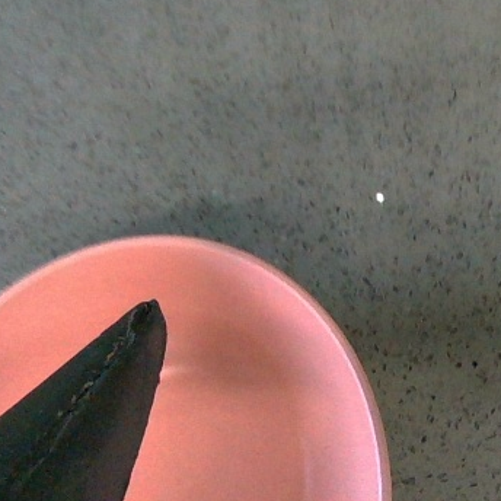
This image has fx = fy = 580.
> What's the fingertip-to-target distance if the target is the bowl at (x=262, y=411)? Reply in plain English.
Roughly 11.9 centimeters.
